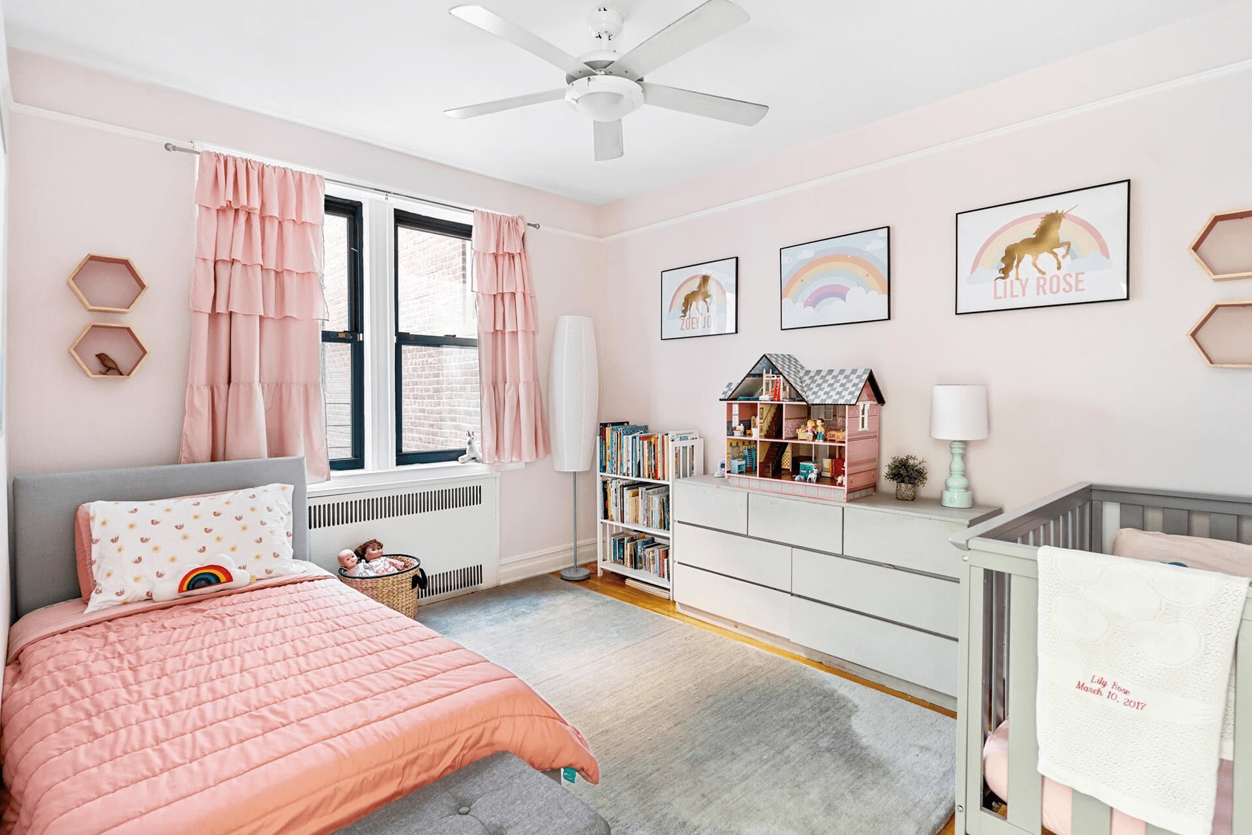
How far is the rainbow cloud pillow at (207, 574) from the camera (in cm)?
231.2
